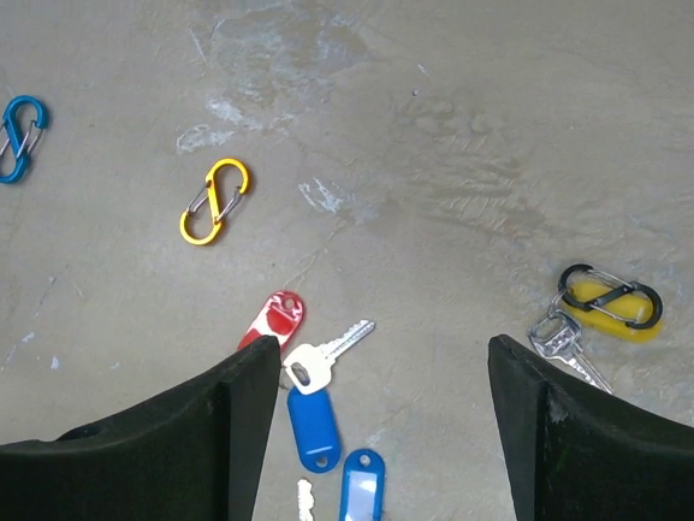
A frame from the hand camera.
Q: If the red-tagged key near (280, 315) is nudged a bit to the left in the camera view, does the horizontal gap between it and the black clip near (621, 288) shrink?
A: no
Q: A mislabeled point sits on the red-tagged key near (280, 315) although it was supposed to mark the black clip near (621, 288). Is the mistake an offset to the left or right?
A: left
